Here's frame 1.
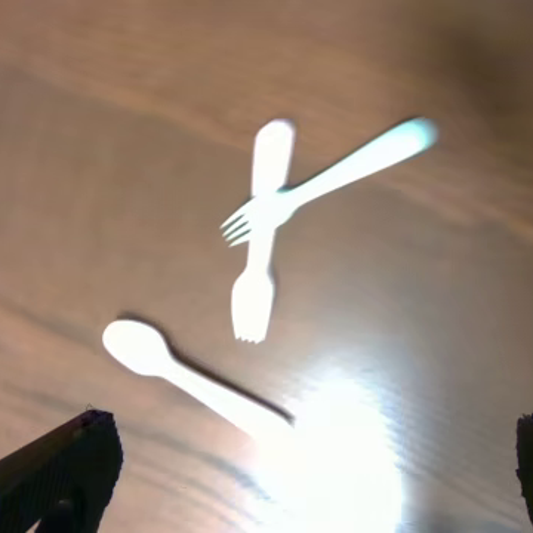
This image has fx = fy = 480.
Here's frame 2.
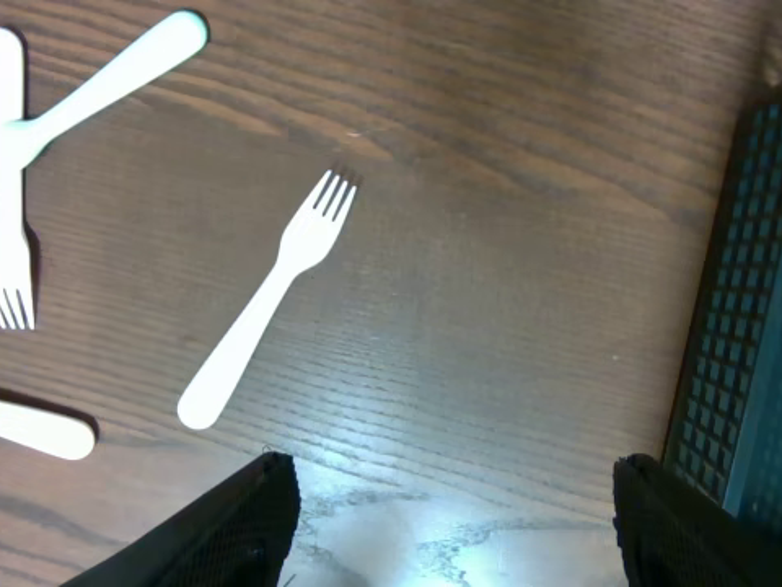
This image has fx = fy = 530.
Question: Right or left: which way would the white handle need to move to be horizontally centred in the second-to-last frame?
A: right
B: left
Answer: B

